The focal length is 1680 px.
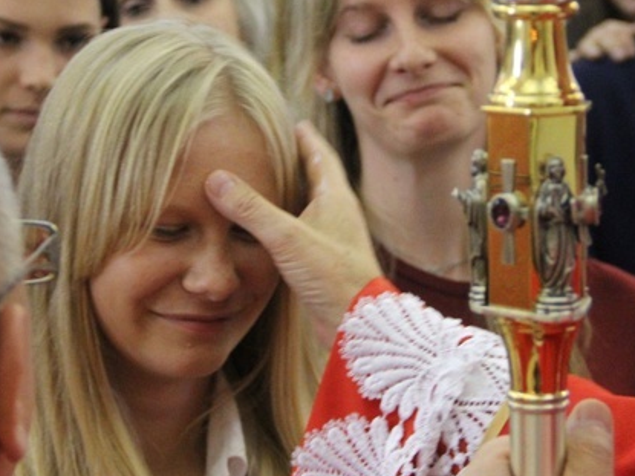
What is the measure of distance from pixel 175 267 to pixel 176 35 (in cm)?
39

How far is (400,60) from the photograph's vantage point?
3219 millimetres

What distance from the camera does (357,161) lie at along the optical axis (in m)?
3.51

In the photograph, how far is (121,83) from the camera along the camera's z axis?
2434mm

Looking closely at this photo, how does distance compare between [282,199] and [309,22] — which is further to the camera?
[309,22]

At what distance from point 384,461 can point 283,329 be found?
18.8 inches

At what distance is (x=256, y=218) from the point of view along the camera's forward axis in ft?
7.52

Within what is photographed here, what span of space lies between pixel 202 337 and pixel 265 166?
0.88ft

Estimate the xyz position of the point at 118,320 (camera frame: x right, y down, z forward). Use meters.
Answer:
(-0.28, 0.12, 2.39)

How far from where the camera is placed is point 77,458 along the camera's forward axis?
236 cm

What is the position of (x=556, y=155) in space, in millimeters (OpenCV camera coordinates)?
(215, -75, 1507)

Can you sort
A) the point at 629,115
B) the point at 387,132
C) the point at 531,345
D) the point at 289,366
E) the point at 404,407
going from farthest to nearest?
the point at 629,115 → the point at 387,132 → the point at 289,366 → the point at 404,407 → the point at 531,345

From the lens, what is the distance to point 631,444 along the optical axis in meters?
2.07

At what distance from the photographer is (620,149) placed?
4.54 metres

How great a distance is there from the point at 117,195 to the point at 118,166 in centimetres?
5

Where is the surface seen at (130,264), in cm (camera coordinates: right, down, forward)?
(-26, 4, 237)

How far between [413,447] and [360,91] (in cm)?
134

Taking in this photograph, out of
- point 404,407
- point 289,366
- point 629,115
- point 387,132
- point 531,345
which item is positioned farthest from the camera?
point 629,115

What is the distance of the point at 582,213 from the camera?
4.92 feet

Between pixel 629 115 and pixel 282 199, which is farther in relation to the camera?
pixel 629 115

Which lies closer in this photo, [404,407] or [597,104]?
[404,407]

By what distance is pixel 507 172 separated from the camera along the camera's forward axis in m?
1.53

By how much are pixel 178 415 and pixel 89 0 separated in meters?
1.56
